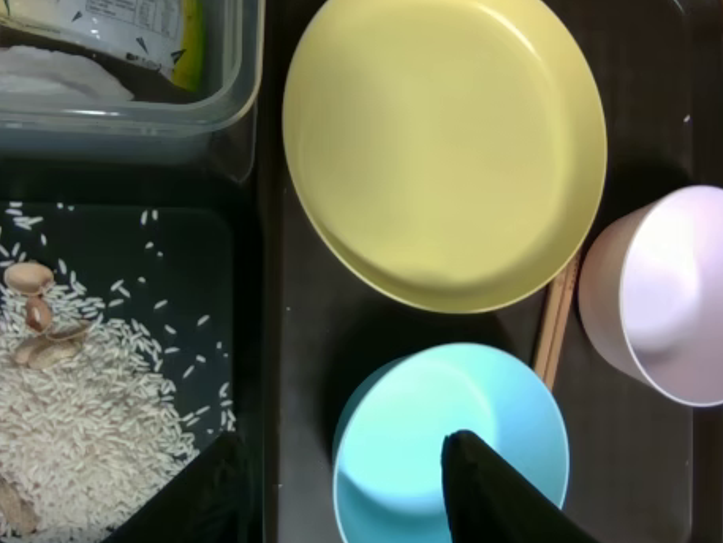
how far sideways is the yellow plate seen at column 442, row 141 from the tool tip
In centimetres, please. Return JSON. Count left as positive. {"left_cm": -5.5}
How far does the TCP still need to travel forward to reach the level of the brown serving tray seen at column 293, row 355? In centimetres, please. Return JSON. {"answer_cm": 14.7}
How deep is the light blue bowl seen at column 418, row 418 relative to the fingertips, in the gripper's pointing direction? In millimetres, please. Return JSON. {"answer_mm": 145}
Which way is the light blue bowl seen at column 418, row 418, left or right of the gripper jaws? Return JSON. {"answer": "right"}
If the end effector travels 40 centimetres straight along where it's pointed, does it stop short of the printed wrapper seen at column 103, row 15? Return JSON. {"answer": false}
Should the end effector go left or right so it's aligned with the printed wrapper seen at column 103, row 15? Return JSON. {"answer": "left"}
